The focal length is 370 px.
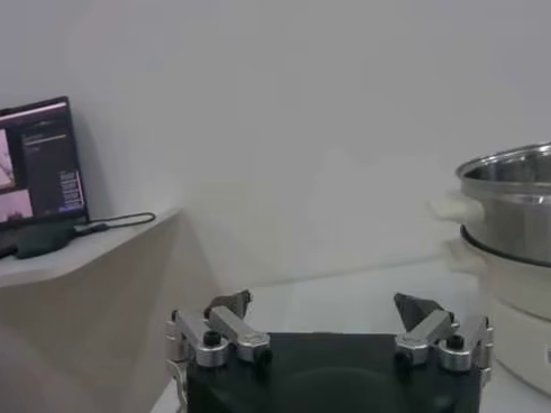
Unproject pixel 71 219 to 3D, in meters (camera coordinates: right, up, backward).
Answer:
(-0.415, -0.027, -0.790)

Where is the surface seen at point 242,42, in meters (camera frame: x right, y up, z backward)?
(-0.062, 0.316, -0.719)

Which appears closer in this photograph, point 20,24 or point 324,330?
point 324,330

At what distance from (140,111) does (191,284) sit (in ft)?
1.255

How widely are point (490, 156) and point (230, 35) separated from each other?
0.521 m

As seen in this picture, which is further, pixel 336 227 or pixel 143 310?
pixel 143 310

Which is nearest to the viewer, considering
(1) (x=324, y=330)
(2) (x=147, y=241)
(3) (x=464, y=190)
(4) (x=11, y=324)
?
(3) (x=464, y=190)

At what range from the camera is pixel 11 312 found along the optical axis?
931mm

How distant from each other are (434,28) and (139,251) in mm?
752

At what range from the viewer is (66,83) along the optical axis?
0.804 m

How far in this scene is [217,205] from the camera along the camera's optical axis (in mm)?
793

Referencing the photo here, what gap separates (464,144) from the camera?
2.208 feet

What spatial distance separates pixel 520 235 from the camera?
0.313 m

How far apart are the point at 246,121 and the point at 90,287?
1.727ft

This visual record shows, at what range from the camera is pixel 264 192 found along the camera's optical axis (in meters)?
0.768

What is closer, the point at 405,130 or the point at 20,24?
the point at 405,130

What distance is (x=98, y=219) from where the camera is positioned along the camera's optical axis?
846mm

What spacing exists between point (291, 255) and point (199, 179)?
25.0 centimetres

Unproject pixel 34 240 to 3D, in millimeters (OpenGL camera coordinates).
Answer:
(-349, -50, -566)

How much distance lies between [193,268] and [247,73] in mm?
428

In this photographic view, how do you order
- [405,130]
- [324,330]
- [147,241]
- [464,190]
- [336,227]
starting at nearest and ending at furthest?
[464,190], [324,330], [405,130], [336,227], [147,241]

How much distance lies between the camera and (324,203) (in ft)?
2.454

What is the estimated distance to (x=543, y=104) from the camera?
627mm
